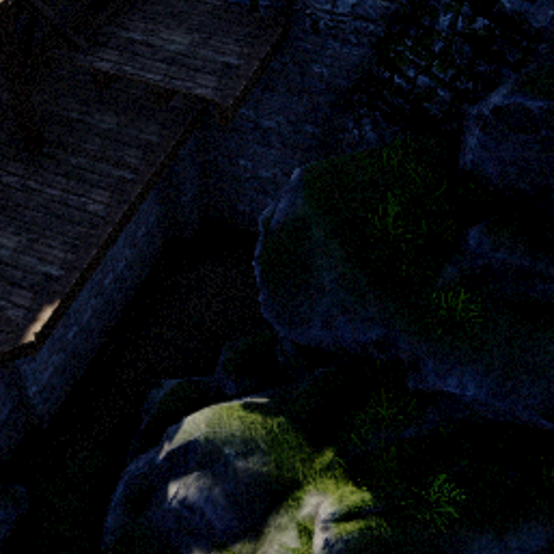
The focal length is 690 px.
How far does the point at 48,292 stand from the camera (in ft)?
37.3

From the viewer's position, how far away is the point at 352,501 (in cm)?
1016

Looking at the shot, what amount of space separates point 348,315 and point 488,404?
7.67 feet

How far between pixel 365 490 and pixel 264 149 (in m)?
8.14

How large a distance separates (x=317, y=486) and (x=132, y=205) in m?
6.03

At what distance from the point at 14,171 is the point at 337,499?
8.50 meters

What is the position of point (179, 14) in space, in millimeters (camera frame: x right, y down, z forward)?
(-1870, -4977, 12718)

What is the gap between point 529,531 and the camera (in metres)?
10.2

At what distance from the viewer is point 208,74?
11590 mm

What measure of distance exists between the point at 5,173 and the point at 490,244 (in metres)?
8.98

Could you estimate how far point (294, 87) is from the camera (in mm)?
14020

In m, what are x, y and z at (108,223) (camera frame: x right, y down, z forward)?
(-3.11, -1.00, 12.37)

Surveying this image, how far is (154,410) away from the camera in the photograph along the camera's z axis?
1333cm

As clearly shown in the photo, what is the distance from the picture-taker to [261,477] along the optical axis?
10.9 m

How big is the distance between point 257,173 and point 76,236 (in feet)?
17.7

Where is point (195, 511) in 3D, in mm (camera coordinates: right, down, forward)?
(-1398, 3852, 11459)

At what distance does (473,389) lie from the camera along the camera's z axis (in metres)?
10.1

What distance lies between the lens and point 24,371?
12.4m
